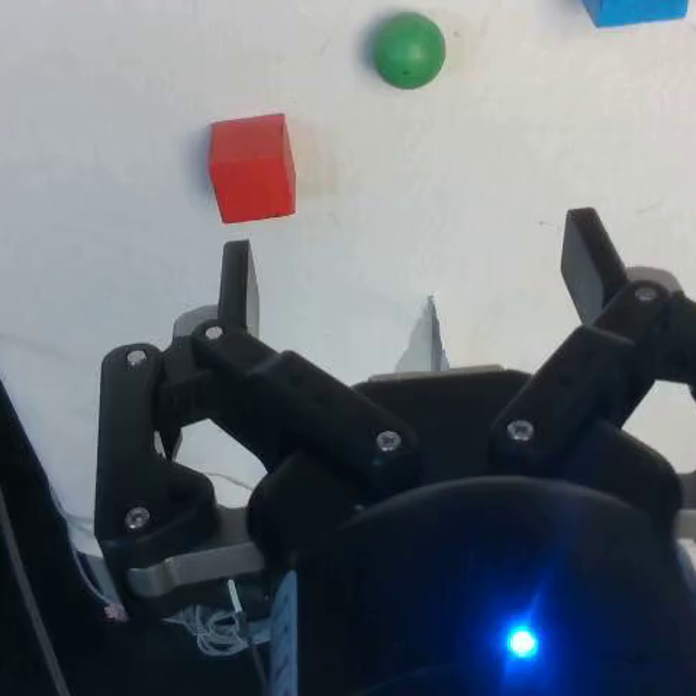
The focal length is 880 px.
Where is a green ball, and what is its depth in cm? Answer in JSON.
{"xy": [406, 51], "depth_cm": 51.6}
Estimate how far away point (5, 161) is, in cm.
61.8
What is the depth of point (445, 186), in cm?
62.9
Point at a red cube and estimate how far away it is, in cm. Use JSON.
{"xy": [251, 166], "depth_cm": 55.9}
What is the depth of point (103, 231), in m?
0.660
